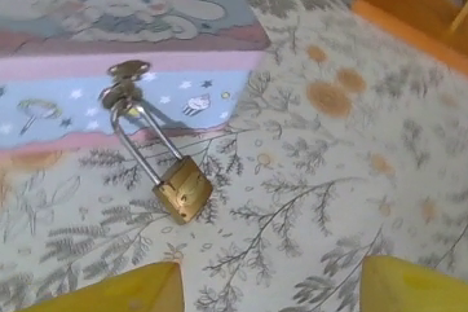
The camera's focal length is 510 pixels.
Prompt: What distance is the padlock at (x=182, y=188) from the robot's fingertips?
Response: 7.3 in

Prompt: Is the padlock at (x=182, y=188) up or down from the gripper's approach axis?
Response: down

